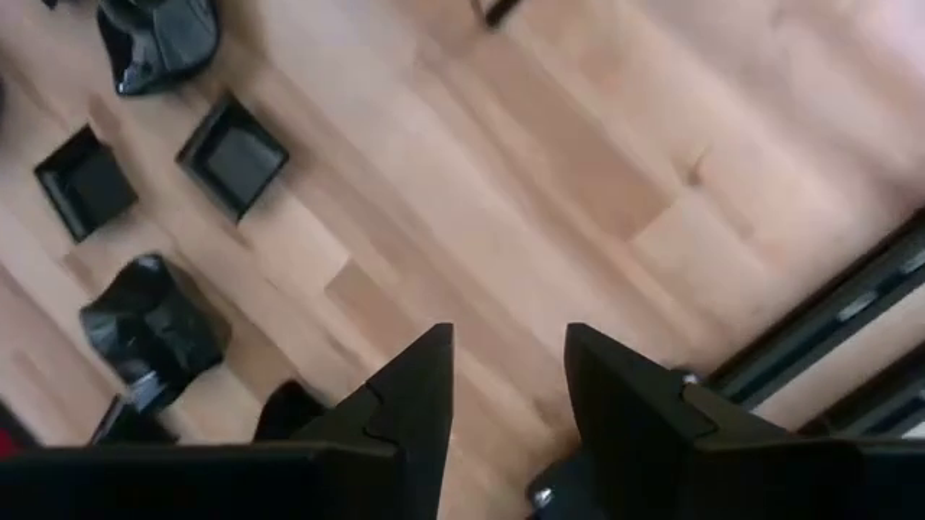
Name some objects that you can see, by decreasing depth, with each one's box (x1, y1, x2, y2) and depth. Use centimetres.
- small black square tray: [35, 126, 137, 243], 33.2 cm
- crumpled black plastic bag: [79, 254, 227, 413], 30.7 cm
- small black square tray: [176, 94, 289, 222], 29.9 cm
- crumpled black plastic bag: [97, 0, 221, 97], 28.2 cm
- black metal rail: [801, 344, 925, 438], 25.0 cm
- black metal rail: [705, 211, 925, 409], 23.6 cm

